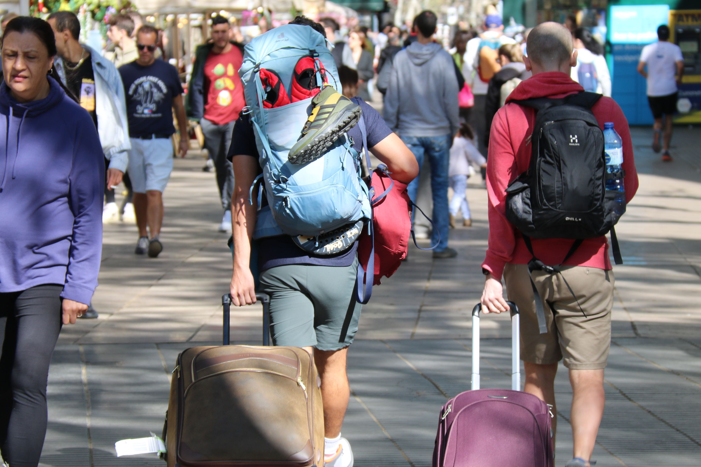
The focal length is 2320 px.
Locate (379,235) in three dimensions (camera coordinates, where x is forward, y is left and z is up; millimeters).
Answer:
(8532, -105, -8)

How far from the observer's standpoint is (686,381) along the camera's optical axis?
1257 centimetres

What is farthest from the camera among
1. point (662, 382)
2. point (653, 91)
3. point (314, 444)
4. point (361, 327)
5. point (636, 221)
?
point (653, 91)

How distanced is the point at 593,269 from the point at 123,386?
15.4ft

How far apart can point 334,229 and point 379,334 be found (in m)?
6.93

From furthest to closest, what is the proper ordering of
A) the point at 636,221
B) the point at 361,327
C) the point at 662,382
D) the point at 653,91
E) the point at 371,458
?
the point at 653,91 → the point at 636,221 → the point at 361,327 → the point at 662,382 → the point at 371,458

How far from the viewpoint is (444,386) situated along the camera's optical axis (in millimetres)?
12390

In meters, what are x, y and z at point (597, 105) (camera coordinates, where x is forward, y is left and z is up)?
(8.24, -0.88, 0.46)

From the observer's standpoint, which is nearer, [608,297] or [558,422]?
[608,297]

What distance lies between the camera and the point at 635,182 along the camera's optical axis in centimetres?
847

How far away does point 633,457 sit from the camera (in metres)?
10.0

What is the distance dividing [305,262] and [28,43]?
1.25 m

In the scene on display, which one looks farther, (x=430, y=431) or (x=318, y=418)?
(x=430, y=431)

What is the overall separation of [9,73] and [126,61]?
19833 mm

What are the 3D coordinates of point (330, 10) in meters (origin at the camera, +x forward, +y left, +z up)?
(60.99, 0.53, 5.87)

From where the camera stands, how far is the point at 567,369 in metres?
13.4

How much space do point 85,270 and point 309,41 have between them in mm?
1141

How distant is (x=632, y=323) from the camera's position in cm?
1554

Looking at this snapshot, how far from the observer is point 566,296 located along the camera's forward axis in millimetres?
8221

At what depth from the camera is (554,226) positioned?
7933mm

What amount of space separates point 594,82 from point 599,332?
1896 cm

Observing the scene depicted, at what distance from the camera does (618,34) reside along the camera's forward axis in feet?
148

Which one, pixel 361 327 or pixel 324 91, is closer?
pixel 324 91
